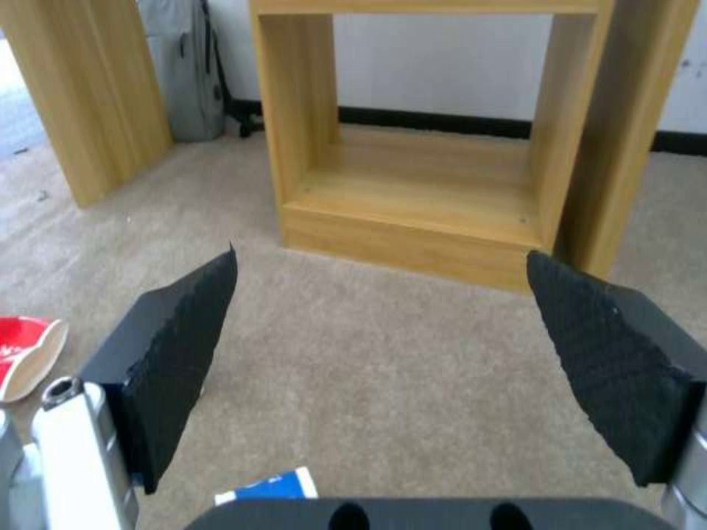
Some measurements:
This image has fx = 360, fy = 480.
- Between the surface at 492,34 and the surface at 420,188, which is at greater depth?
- The surface at 492,34.
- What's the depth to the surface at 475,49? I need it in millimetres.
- 1114 mm.
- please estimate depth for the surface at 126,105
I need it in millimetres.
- 1120 mm.
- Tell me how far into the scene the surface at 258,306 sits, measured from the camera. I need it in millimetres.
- 725 mm.
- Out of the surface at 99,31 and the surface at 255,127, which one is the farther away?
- The surface at 255,127.
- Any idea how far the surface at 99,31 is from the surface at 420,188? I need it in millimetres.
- 977 mm.
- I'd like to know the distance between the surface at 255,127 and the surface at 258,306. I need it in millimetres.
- 782 mm.
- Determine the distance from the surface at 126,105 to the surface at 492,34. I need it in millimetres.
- 1152 mm.
